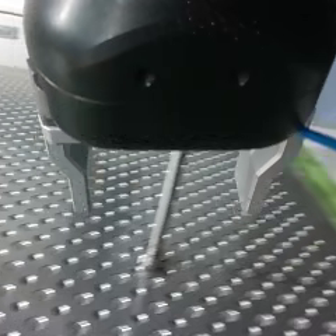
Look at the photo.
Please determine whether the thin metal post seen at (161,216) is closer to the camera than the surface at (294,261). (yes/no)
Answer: yes
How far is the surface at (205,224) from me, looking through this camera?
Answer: about 12.4 inches
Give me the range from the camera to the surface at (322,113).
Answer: about 31.0 inches
